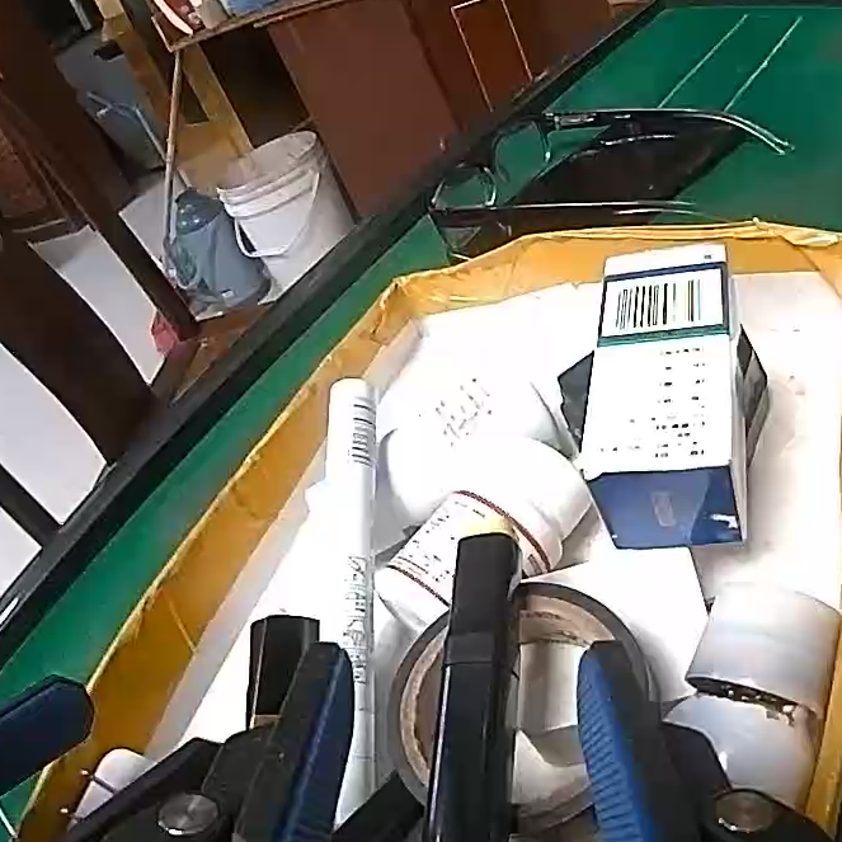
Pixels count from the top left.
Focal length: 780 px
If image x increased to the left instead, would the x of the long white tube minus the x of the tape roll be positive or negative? Positive
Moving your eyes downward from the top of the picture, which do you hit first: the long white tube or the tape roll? The long white tube
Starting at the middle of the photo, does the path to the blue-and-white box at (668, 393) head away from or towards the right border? Towards
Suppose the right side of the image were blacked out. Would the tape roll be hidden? Yes
